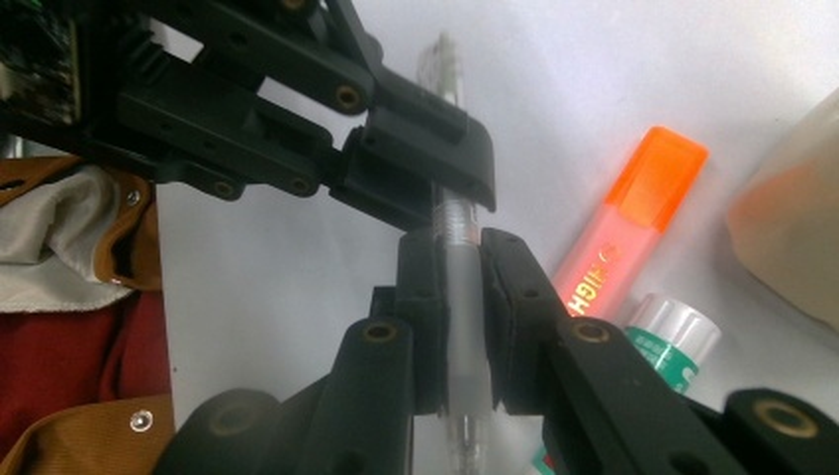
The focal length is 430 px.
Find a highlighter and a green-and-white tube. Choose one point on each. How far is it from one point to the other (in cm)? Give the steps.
Highlighter: at (624, 228), depth ≈ 15.5 cm
Green-and-white tube: at (673, 335), depth ≈ 13.3 cm
Difference in the image plane ≈ 3.4 cm
Depth difference = 15.5 - 13.3 = 2.2 cm
Distance = √(difference in the image plane² + depth difference²) = √(3.4² + 2.2²) = 4.0 cm
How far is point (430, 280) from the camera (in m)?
0.080
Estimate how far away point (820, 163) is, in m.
0.112
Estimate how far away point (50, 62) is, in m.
0.088
